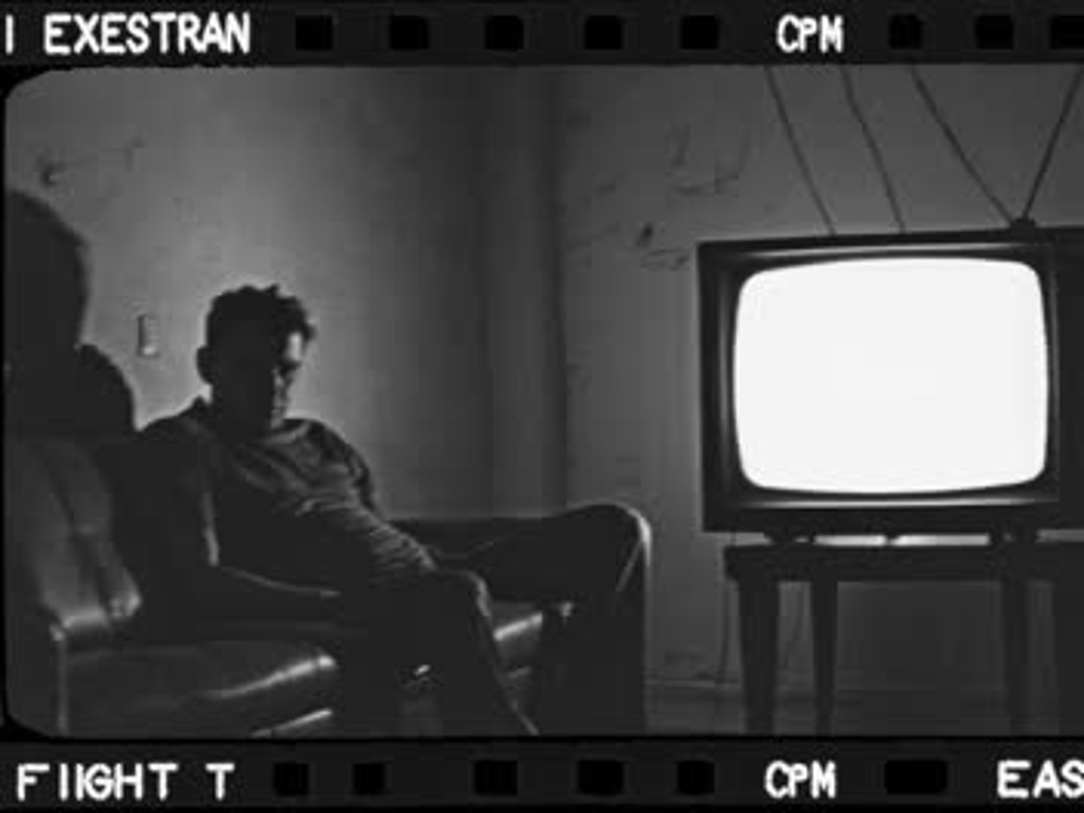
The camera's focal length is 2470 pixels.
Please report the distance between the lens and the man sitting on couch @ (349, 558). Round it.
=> It's 3.75 m away.
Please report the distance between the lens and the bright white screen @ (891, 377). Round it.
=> It's 4.04 m away.
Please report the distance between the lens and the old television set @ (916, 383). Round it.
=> It's 4.05 m away.
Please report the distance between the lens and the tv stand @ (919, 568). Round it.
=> It's 3.94 m away.
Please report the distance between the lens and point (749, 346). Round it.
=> It's 4.02 m away.
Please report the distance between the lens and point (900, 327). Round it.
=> It's 4.04 m away.
